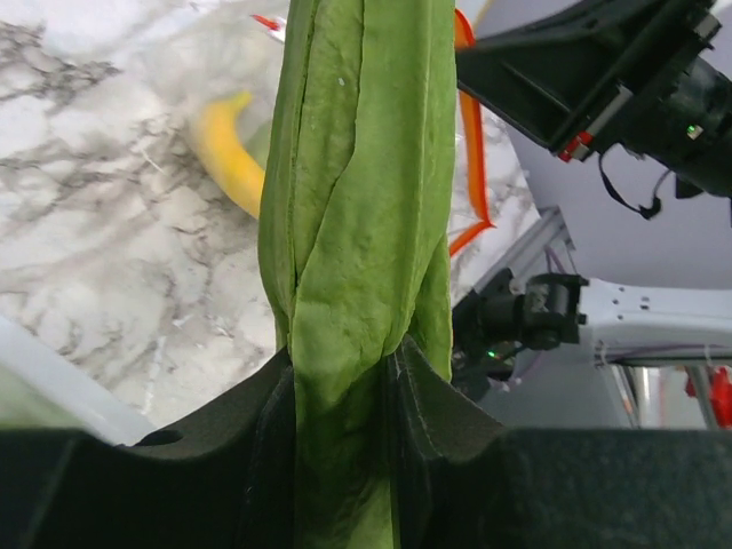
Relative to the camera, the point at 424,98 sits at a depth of 11.3 centimeters.
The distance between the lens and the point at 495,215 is 75.4 centimeters.
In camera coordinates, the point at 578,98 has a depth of 27.4 centimeters.
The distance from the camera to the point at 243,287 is 45.3 centimeters.
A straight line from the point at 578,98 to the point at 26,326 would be 38.1 centimeters long.
